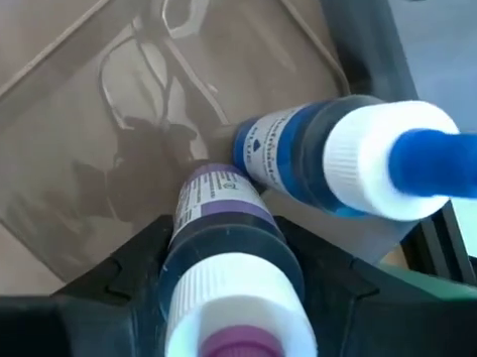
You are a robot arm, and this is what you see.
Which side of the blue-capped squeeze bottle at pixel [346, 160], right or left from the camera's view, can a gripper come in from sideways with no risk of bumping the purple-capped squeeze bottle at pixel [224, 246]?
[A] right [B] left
[A]
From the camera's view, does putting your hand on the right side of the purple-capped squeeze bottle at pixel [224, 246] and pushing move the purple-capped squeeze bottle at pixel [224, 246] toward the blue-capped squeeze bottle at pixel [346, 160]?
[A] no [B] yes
[A]
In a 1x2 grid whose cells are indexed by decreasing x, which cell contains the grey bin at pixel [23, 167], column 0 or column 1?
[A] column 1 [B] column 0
[A]
